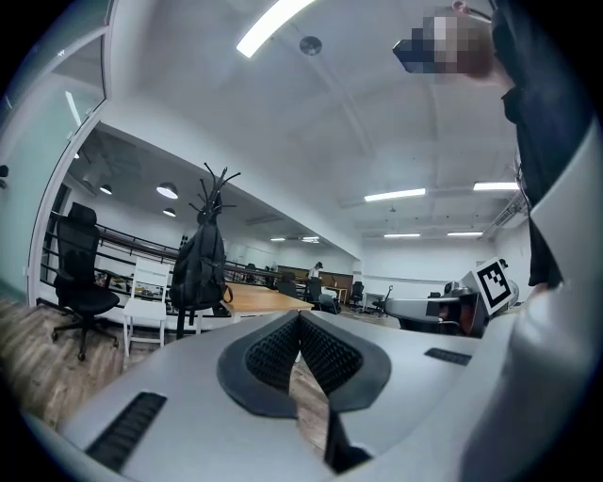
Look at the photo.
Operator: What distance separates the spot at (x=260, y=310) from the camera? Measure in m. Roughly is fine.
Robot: About 1.0 m
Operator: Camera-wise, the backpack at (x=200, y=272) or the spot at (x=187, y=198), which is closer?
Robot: The backpack at (x=200, y=272)
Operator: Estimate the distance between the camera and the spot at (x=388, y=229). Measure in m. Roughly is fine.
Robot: About 5.2 m
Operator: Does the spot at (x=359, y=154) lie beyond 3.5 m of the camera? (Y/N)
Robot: N
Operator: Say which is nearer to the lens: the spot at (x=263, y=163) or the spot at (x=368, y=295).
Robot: The spot at (x=263, y=163)
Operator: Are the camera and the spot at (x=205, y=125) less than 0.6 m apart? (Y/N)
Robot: N
